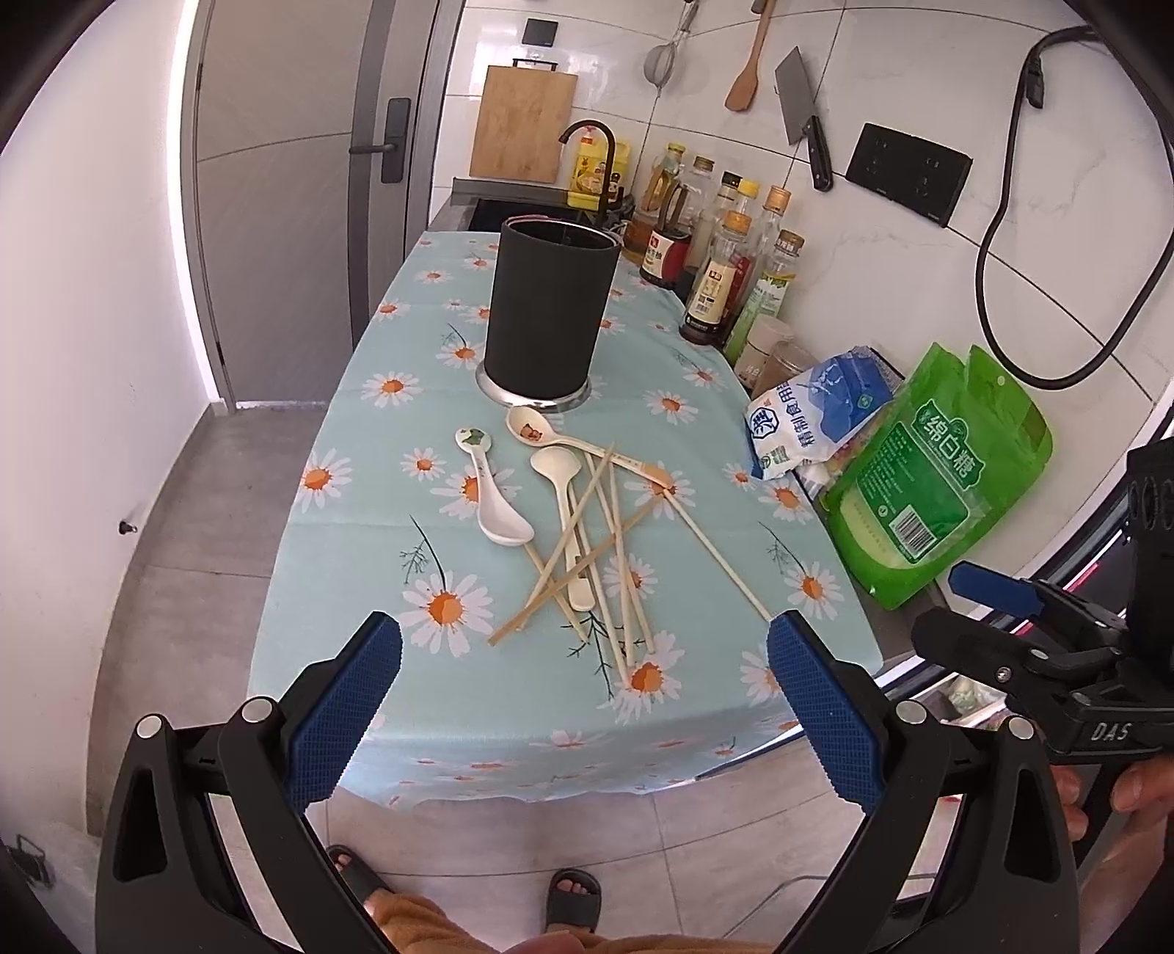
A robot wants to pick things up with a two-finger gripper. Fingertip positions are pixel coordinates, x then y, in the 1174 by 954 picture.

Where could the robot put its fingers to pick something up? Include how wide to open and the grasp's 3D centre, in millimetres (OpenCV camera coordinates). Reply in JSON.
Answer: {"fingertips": [[462, 492], [507, 484]], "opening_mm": 37, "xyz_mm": [-81, -2, 344]}

